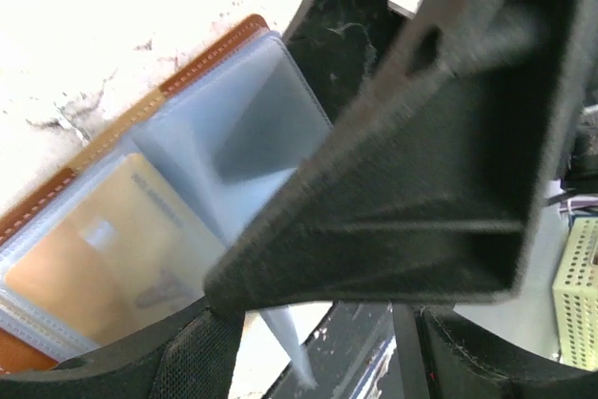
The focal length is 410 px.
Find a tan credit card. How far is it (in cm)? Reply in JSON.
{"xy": [111, 272], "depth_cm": 13.8}
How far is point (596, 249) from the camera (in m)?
0.697
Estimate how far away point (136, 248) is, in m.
0.144
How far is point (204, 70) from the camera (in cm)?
16.5
